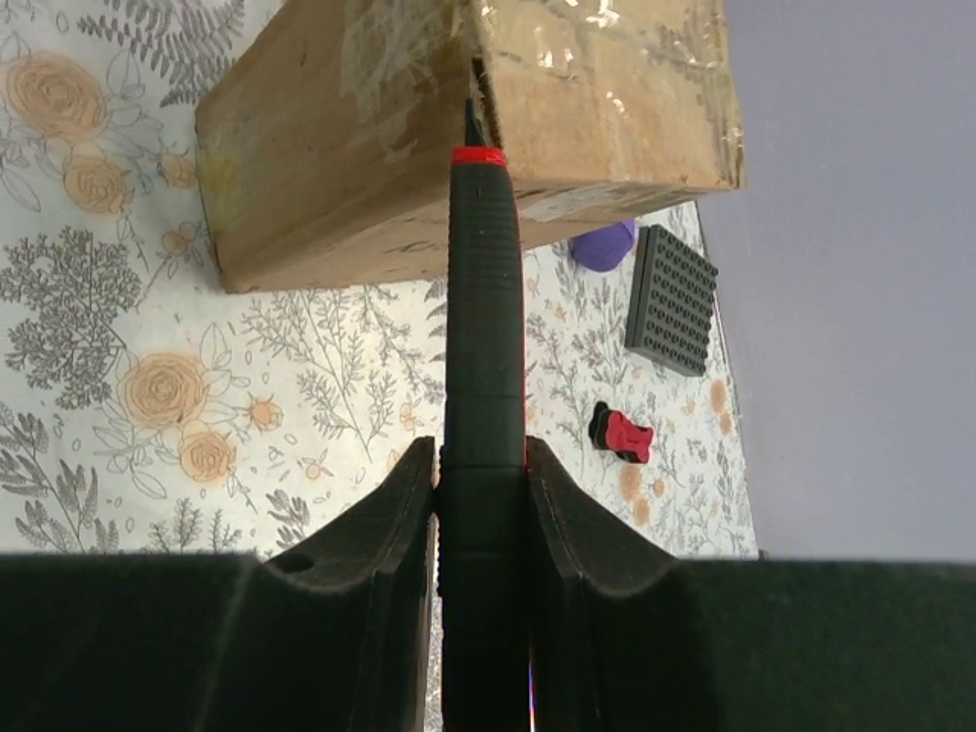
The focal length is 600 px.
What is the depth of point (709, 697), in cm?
3.5
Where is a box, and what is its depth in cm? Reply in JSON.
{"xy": [330, 130], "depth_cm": 21.8}
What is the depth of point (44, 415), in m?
0.276
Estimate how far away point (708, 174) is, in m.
0.251
